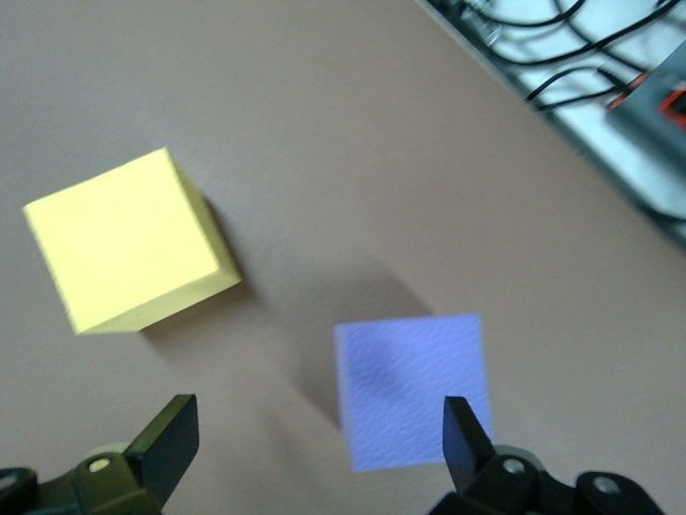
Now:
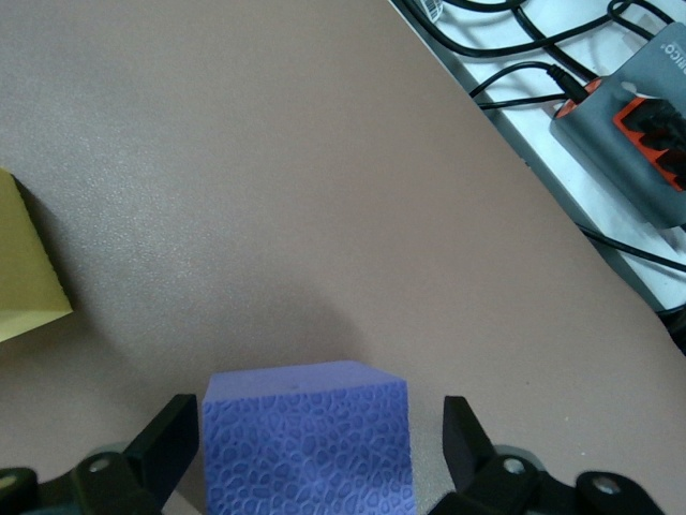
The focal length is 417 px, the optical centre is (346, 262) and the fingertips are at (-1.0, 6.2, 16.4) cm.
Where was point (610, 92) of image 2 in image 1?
[655, 84]
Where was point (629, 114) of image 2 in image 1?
[675, 101]
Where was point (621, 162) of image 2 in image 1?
[670, 144]
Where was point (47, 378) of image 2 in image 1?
[228, 324]
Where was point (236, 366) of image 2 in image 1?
[351, 319]
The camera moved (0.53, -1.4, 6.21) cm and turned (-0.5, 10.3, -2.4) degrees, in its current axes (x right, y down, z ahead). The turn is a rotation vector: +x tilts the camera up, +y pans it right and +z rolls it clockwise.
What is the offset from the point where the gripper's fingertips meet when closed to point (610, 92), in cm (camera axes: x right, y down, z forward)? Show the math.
Same point in image 1: (655, 84)
Lens distortion: small
With the camera's turn undone = (655, 84) rotated by (0.5, -10.3, 2.4) degrees = (559, 109)
Disparity in x = 559 - 610 = -51 px
Pixels from centre = 559 - 346 = 213 px
Depth = (focal length * move right - pixels from centre * move ahead) / disparity = (417 * 0.53 - 213 * 6.21) / (-51) = (221.01 - 1322.73) / (-51) = -1101.72 / (-51) = 21.6 cm
Right of the camera ~ 13.9 cm
Down from the camera ~ -8.9 cm
Offset = (right, down, depth) - fingertips = (13.9, -8.9, 21.6) - (-1.0, 6.2, 16.4) = (14.9, -15.1, 5.2) cm
Is that point where the fingertips would close? no
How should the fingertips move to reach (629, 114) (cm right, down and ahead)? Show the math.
Same point in image 1: (675, 101)
Lens distortion: small
With the camera's turn undone = (675, 101) rotated by (0.5, -10.3, 2.4) degrees = (574, 126)
Disparity in x = 574 - 629 = -55 px
Pixels from centre = 574 - 346 = 228 px
Depth = (focal length * move right - pixels from centre * move ahead) / disparity = (417 * 0.53 - 228 * 6.21) / (-55) = (221.01 - 1415.88) / (-55) = -1194.87 / (-55) = 21.7 cm
Right of the camera ~ 14.9 cm
Down from the camera ~ -7.8 cm
Offset = (right, down, depth) - fingertips = (14.9, -7.8, 21.7) - (-1.0, 6.2, 16.4) = (15.9, -14.0, 5.3) cm
Is that point where the fingertips would close? no
